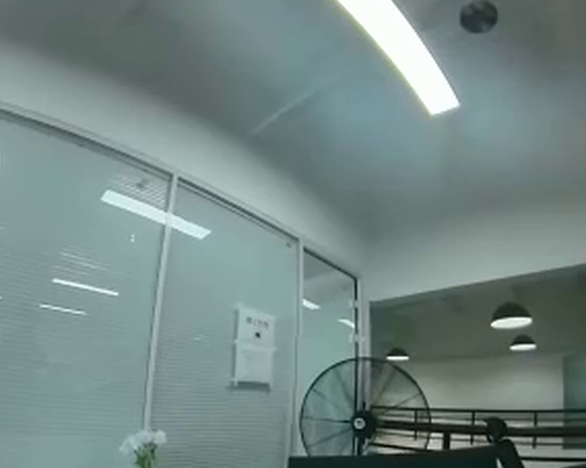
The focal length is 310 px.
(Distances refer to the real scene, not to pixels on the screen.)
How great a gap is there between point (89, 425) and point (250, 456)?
98.8 cm

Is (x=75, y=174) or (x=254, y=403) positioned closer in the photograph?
(x=75, y=174)

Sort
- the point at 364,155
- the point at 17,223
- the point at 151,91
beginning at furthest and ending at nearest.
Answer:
the point at 364,155, the point at 151,91, the point at 17,223

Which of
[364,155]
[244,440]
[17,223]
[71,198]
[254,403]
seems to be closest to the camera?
[17,223]

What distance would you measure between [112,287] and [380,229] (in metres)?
2.854

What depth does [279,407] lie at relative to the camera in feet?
5.838

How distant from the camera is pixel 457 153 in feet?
9.270

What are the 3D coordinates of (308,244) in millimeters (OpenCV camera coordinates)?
(124, 80, 2593)

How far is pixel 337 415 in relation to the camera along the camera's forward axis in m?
1.690

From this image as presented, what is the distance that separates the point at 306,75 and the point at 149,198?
54.97 inches

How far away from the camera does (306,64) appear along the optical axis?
7.161 ft

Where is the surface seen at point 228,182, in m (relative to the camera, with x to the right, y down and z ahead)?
(-0.417, -0.351, 2.114)

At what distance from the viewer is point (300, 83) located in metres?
2.291

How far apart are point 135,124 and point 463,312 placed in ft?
18.287

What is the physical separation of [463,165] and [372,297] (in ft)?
4.907

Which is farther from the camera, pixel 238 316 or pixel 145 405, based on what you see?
pixel 238 316

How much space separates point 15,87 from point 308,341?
2.411 m

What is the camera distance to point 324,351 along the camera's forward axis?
2418mm

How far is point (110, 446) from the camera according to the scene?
3.068 feet

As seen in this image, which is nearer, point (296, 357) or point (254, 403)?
point (254, 403)

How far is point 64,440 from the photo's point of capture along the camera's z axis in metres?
0.813

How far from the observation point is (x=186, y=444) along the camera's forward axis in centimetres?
121.2

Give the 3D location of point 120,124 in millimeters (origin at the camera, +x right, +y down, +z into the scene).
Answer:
(-903, -663, 1624)
